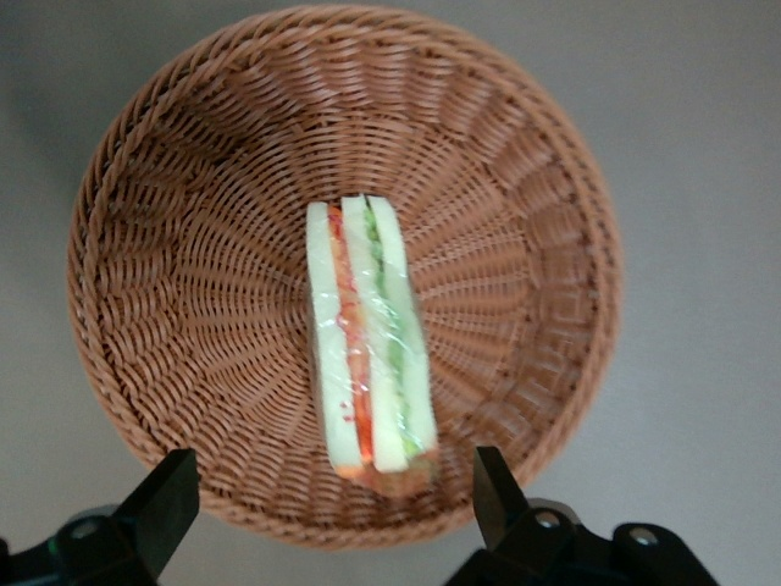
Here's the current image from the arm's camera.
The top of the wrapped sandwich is 121 mm above the work surface.
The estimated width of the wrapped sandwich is 50 mm.
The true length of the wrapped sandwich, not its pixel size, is 149 mm.
